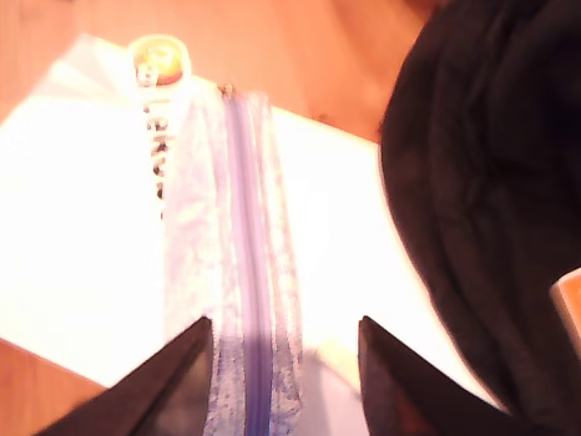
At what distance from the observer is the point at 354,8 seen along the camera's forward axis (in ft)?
1.489

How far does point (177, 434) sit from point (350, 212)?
0.261 meters

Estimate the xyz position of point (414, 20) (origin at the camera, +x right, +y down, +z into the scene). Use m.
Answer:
(0.098, -0.156, 0.450)

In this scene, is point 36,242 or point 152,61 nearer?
point 36,242

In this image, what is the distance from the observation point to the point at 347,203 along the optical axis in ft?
1.164

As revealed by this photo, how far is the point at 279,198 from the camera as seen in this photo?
0.262 meters

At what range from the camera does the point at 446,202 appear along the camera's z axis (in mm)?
335

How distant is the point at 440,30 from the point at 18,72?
0.948 ft

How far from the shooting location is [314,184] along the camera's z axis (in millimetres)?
361

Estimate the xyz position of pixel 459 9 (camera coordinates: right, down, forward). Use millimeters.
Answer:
(107, -132, 361)

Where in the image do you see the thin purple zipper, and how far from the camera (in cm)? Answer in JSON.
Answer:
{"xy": [247, 288], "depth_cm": 22.8}

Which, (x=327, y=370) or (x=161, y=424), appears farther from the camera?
(x=327, y=370)

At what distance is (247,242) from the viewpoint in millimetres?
239

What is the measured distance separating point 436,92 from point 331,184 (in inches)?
3.45

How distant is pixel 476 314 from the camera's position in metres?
0.302

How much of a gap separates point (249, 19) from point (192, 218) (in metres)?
0.237

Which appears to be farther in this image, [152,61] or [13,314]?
[152,61]

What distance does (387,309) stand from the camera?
320 millimetres
